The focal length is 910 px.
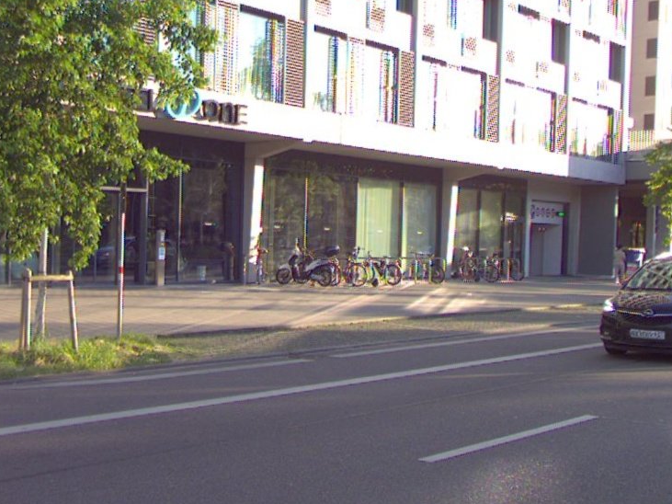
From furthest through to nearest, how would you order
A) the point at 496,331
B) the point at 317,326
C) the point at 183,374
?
1. the point at 496,331
2. the point at 317,326
3. the point at 183,374

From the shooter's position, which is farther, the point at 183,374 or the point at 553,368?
the point at 553,368

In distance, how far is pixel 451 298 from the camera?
2547 centimetres

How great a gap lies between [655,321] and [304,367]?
18.4 ft

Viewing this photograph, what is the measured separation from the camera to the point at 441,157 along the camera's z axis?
1356 inches

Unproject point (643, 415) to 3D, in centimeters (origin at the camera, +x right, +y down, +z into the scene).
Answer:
(283, 149, 947)

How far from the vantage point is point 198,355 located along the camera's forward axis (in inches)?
514

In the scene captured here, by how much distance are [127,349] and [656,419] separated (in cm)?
686

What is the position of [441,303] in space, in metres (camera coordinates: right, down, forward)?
(2.51, 1.23, 23.79)

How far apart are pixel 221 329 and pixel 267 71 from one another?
39.7 ft

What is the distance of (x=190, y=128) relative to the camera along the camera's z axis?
25085 mm

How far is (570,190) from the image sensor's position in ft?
151

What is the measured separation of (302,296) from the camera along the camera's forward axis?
75.8 ft

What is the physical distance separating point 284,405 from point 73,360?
11.7 feet

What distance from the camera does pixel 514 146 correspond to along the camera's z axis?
36.5 metres

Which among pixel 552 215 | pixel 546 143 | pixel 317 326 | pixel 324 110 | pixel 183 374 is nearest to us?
pixel 183 374

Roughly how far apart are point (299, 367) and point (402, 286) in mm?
16348

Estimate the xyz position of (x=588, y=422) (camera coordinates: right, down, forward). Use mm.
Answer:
(2219, 1488, 8943)

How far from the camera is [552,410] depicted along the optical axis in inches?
377

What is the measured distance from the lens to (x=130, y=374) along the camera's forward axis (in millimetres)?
11217

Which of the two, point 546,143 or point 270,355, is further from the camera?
point 546,143

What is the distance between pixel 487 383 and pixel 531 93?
92.7ft

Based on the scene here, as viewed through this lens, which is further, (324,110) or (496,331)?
(324,110)
